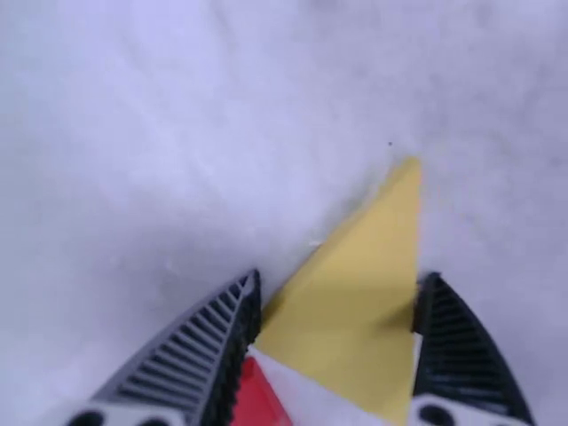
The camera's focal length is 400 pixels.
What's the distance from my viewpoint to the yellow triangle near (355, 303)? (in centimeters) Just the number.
11.5
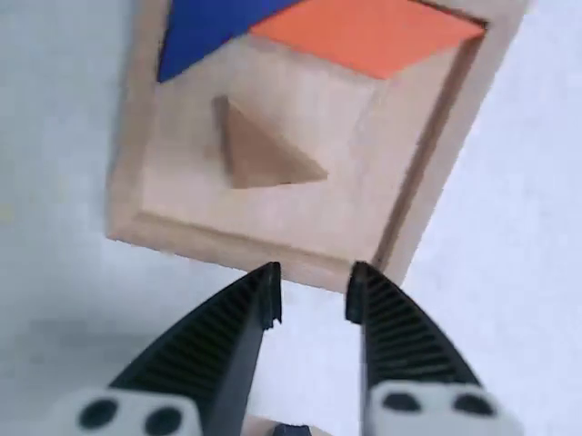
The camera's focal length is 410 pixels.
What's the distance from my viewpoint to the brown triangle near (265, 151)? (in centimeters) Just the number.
15.6
